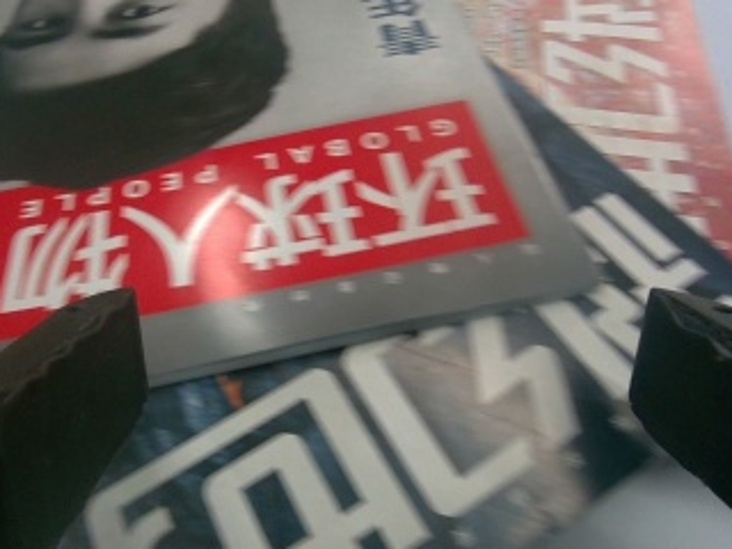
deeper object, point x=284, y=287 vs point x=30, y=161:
Point x=30, y=161
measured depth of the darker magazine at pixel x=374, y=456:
10 centimeters
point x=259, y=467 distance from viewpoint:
10 centimeters
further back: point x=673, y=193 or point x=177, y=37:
Point x=177, y=37
